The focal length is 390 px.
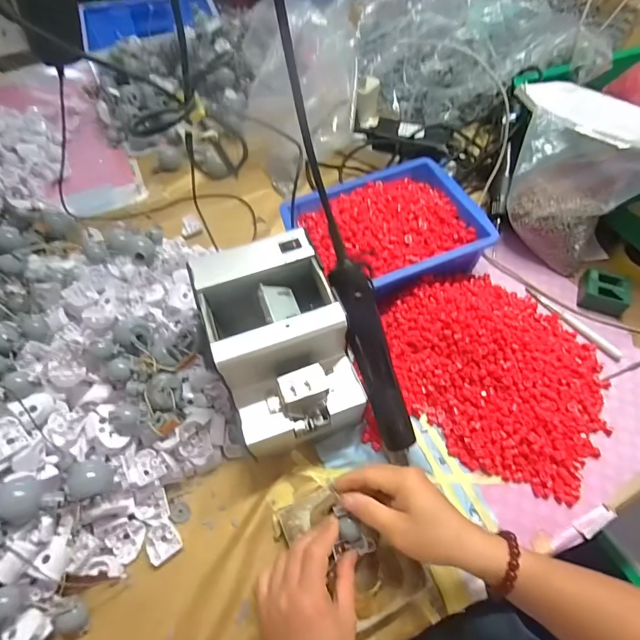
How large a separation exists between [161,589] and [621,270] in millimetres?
701

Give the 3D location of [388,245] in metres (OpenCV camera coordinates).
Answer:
(0.087, -0.095, 0.501)

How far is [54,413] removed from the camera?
391mm

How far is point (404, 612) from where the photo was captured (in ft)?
1.190

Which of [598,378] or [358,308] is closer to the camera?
[358,308]

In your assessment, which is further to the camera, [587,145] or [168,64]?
[168,64]

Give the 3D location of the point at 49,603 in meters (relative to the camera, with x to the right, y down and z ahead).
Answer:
(-0.245, 0.256, 0.354)

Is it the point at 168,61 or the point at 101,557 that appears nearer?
the point at 101,557

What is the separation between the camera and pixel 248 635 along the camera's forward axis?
35.3 centimetres

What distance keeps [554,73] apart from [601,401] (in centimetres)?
60.8

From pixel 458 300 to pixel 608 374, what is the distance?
0.198m

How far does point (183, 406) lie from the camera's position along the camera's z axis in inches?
17.08

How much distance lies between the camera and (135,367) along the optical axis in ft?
1.322

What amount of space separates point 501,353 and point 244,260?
0.307 metres

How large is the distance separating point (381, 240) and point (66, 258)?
420 mm

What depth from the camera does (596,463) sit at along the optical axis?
420 millimetres

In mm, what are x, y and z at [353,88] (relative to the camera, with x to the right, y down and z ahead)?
(50, -348, 590)

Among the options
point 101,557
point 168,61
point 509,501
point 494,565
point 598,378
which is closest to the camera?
point 494,565

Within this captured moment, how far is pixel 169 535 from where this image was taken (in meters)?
0.383

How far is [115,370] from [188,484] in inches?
5.62

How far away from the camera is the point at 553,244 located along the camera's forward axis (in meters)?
0.543

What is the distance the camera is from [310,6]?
2.137 feet

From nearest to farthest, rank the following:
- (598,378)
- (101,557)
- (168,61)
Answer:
1. (101,557)
2. (598,378)
3. (168,61)
